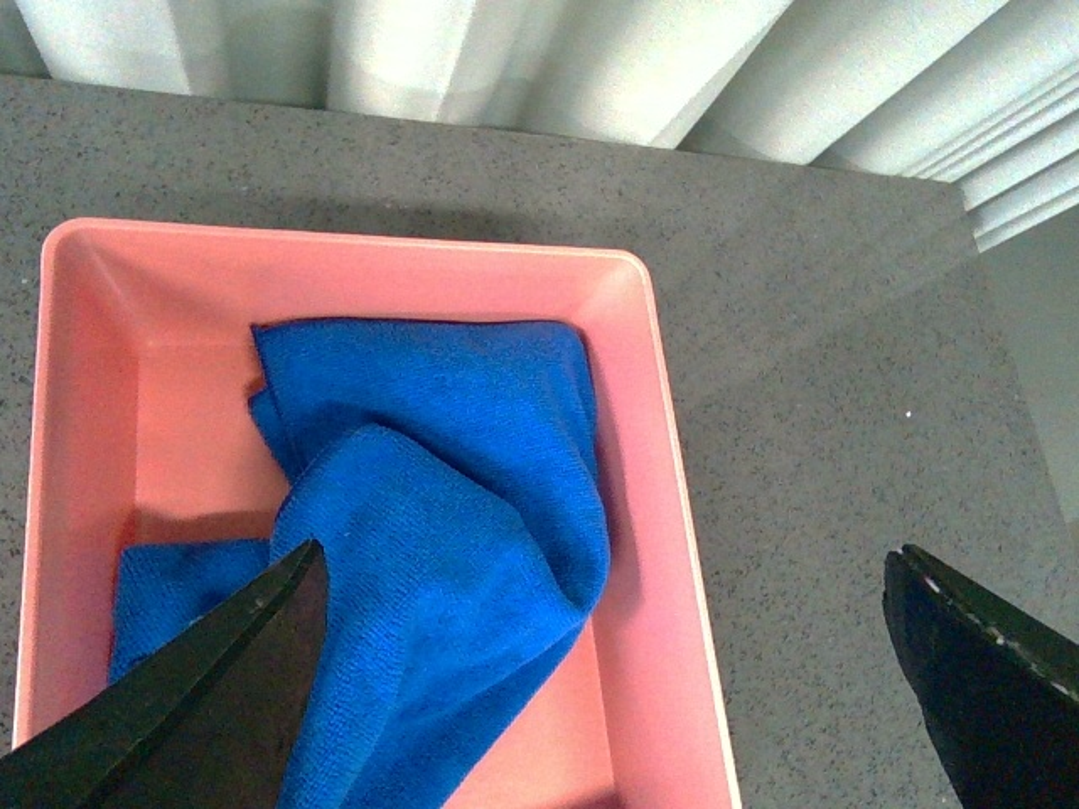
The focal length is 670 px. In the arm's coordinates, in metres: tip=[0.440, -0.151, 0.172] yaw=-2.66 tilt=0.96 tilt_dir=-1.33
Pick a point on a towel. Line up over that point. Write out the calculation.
Towel: pixel (440, 508)
Going straight down, the gripper lands at: (403, 639)
Error right in the picture ≈ 0.010 m
Error up in the picture ≈ 0.054 m
Picture right, in the arm's axes = (cos(yaw), sin(yaw)) = (cos(-2.66), sin(-2.66)) = (-0.886, -0.463)
Picture up, in the arm's axes = (-sin(yaw), cos(yaw)) = (0.463, -0.886)
Move = error right × picture right + error up × picture up = 0.010 × (-0.886, -0.463) + 0.054 × (0.463, -0.886) = (0.016, -0.052) m
New position = tip + move = (0.440, -0.151) + (0.016, -0.052) = (0.456, -0.203) m
Distance to move = √(0.016² + (-0.052)²) = 0.054 m
Lined up before moving (within 0.02 m)? 0.054 ≥ 0.02, so no
